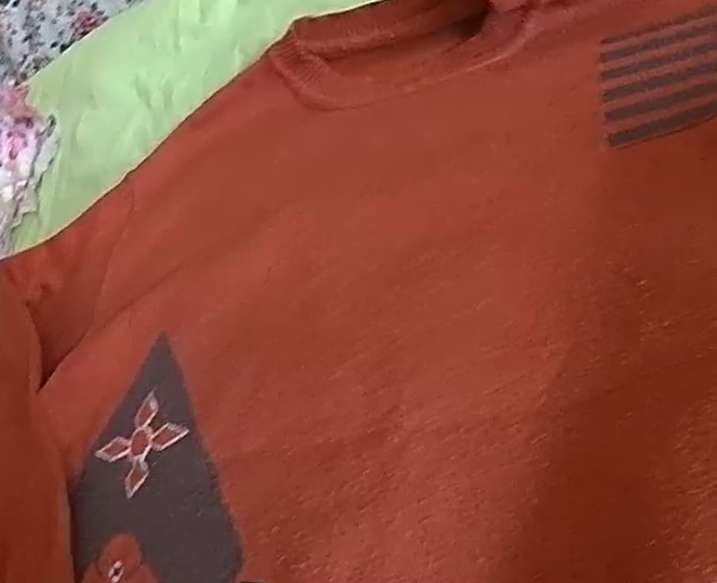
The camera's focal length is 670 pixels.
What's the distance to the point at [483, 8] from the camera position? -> roughly 34.4 cm
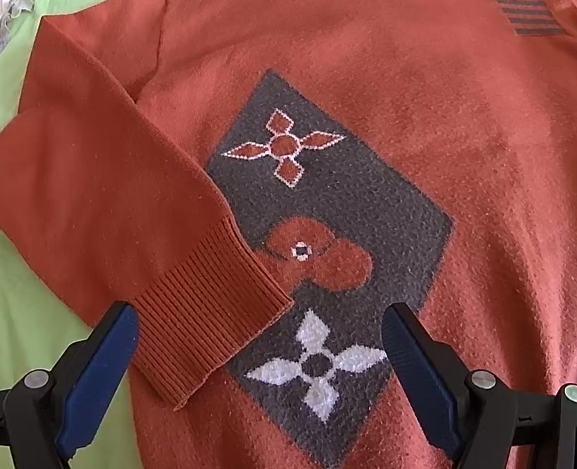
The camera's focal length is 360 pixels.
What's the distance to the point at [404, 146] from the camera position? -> roughly 23.1 cm
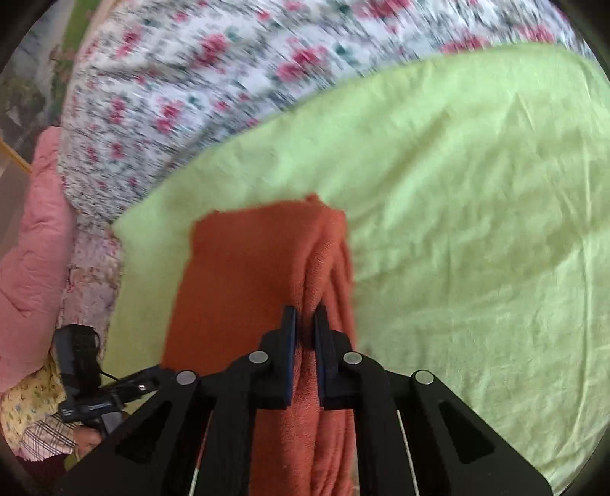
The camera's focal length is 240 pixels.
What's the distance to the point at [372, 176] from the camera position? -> roughly 18.8 cm
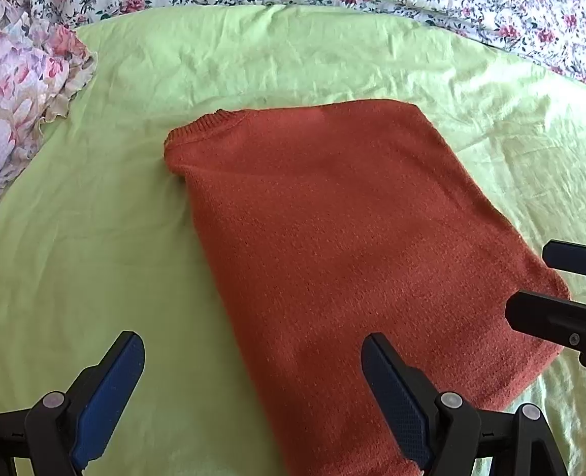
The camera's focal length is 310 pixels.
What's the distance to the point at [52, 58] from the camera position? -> roughly 32.0 cm
